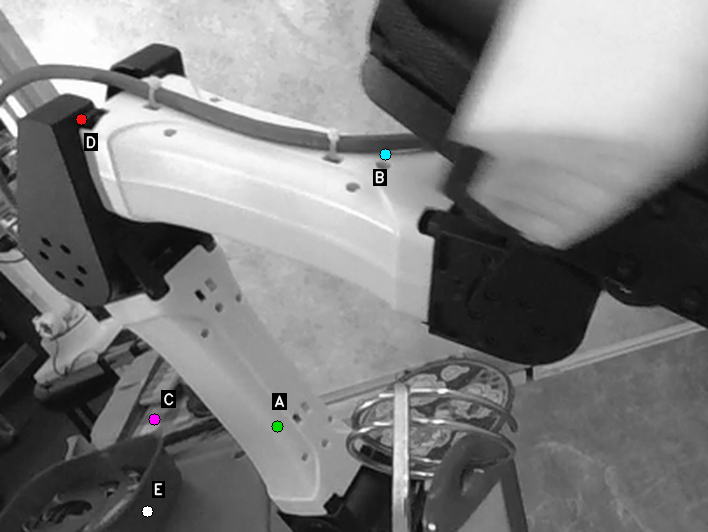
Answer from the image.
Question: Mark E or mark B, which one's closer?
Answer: mark B

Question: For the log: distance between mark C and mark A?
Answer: 24.5in

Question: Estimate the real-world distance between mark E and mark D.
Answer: 22.3in

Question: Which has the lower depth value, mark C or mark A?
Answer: mark A

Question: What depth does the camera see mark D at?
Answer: 13.6in

